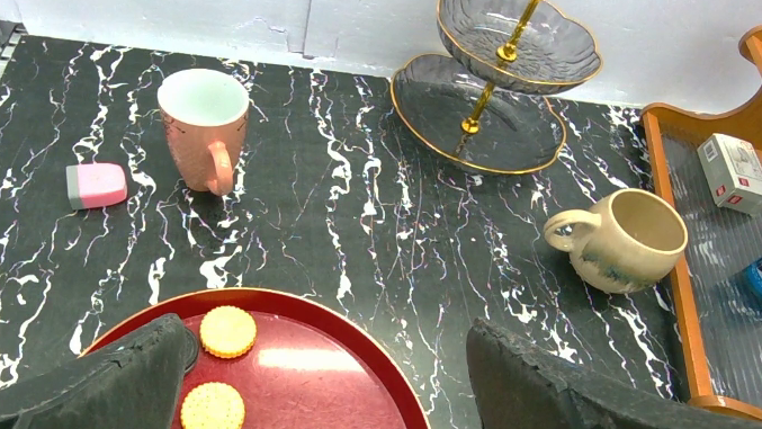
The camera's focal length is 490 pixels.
<question>in the photo, which way should the gripper shift sideways to get out of the way of the beige mug at (x=624, y=242)?</question>
<answer>left</answer>
<question>Which sideways direction should the gripper take to line up with the pink-sided mug at (x=203, y=96)?</question>
<answer>left</answer>
<question>The pink-sided mug at (x=203, y=96) won't move. To reach it, does the beige mug at (x=624, y=242) go up or down in the image?</question>
<answer>up</answer>
